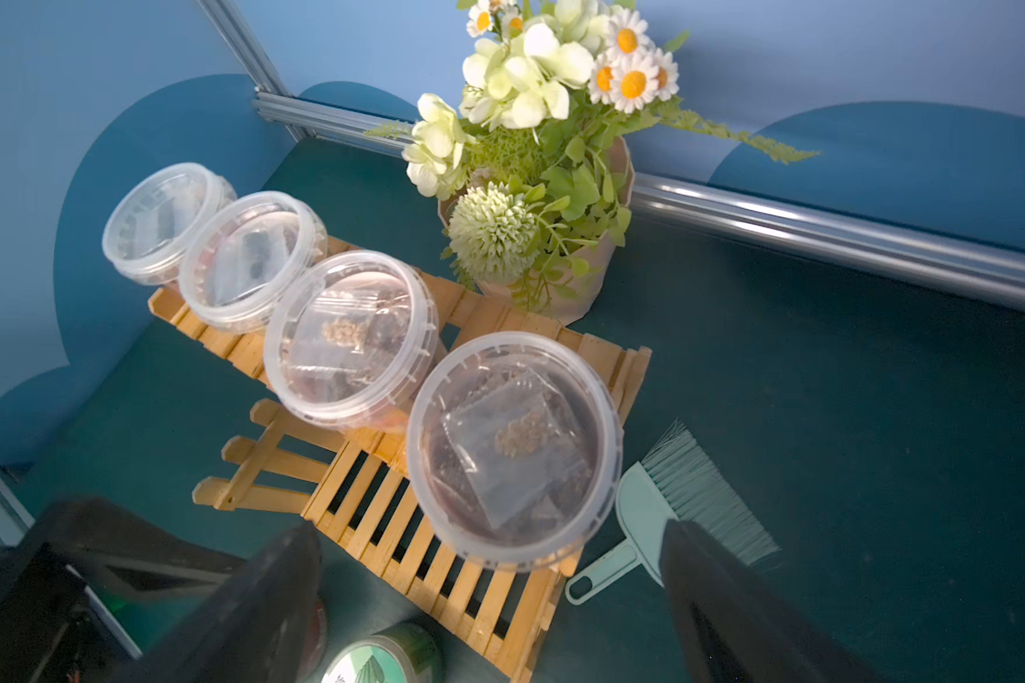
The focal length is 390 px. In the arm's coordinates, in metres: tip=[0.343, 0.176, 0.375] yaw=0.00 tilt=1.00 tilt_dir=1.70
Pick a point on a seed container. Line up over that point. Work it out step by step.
Seed container: pixel (515, 447)
Spot straight below the gripper: (499, 554)
Offset right in the image ≈ 0.005 m
Offset up in the image ≈ 0.029 m
Image right, in the arm's axes = (cos(yaw), sin(yaw)) = (cos(0.00), sin(0.00)) = (1.000, 0.000)
Image up, in the arm's axes = (-sin(yaw), cos(yaw)) = (0.000, 1.000)
Move = offset right × image right + offset up × image up = 0.005 × (1.000, 0.000) + 0.029 × (0.000, 1.000) = (0.005, 0.029) m
New position = tip + move = (0.343, 0.176) + (0.005, 0.029) = (0.348, 0.205) m
Distance to move = √(0.005² + 0.029²) = 0.029 m
Already lined up (within 0.02 m)? 0.029 ≥ 0.02, so no
